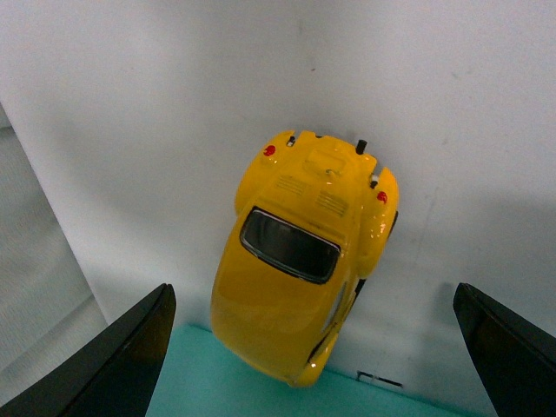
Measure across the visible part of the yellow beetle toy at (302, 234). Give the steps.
Real span ~ 6.7 cm
Edges: (241, 357), (348, 143)
Span in the image = sqrt((348 - 241)**2 + (357 - 143)**2) = 239 px
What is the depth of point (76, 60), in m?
0.124
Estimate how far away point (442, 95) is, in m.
0.085
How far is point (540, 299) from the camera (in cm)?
10.2
